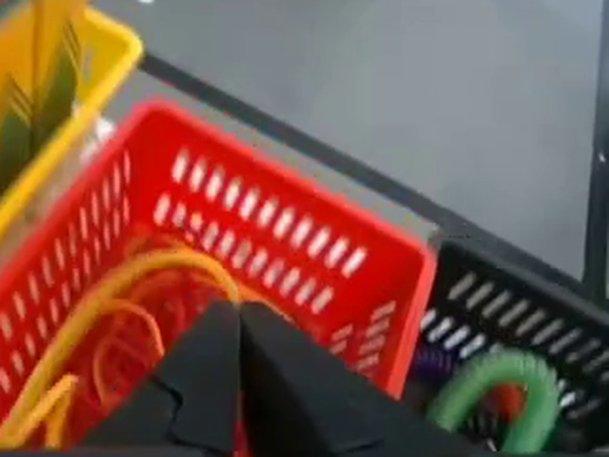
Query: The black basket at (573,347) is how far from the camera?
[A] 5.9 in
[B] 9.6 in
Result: B
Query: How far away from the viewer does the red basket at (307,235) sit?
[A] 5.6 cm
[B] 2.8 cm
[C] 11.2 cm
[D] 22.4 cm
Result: D
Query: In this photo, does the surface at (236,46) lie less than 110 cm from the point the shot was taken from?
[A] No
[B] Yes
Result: A
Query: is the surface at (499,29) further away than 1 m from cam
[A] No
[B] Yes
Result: B
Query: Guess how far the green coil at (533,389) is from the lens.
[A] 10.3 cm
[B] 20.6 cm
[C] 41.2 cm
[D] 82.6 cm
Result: B
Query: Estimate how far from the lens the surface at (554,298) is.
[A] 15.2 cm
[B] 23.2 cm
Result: B
